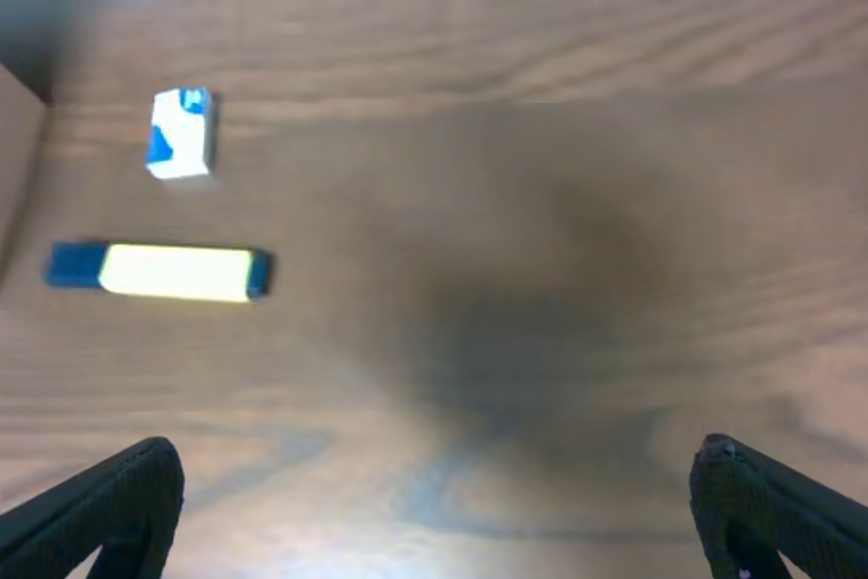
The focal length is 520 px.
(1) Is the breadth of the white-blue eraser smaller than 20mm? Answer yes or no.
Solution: no
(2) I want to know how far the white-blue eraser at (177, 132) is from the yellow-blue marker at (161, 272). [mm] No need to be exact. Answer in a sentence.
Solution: A string stretched from the white-blue eraser to the yellow-blue marker would measure 86mm.
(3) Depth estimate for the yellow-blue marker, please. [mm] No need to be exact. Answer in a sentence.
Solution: The yellow-blue marker has a depth from the camera of 270mm.
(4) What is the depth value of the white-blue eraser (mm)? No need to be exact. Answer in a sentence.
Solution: The white-blue eraser is at a depth of 298mm.
